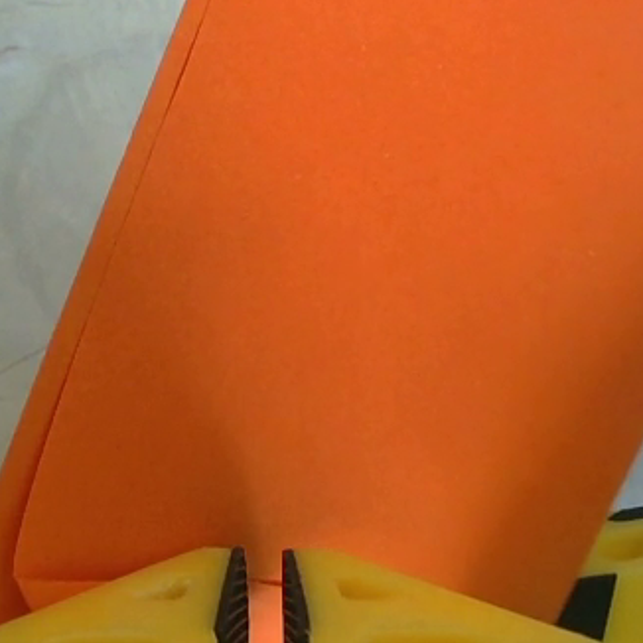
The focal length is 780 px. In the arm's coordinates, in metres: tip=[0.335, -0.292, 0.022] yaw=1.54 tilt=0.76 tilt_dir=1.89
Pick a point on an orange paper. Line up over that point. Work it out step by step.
Orange paper: at (478, 95)
Where the gripper would land: (250, 580)
Gap right in the picture ≈ 0.039 m
Gap up in the picture ≈ 0.058 m
Picture right, in the arm's axes = (cos(yaw), sin(yaw)) = (cos(1.54), sin(1.54)) = (0.031, 1.000)
Picture up, in the arm's axes = (-sin(yaw), cos(yaw)) = (-1.000, 0.031)
Move = gap right × picture right + gap up × picture up = 0.039 × (0.031, 1.000) + 0.058 × (-1.000, 0.031) = (-0.057, 0.041) m
New position = tip + move = (0.335, -0.292) + (-0.057, 0.041) = (0.278, -0.251) m
Distance to move = √((-0.057)² + 0.041²) = 0.070 m
Lined up before moving (within 0.02 m)? 0.070 ≥ 0.02, so no
